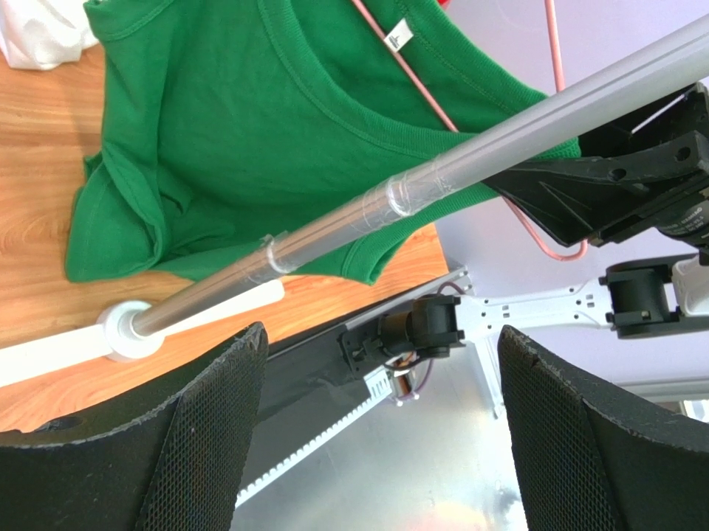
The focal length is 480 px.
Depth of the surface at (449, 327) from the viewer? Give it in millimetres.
approximately 646 mm
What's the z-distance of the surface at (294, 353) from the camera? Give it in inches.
approximately 25 in
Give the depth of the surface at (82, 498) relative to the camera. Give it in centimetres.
approximately 6 cm
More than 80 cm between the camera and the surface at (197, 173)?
no
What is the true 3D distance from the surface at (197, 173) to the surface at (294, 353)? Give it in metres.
approximately 0.31 m
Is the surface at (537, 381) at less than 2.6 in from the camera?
no
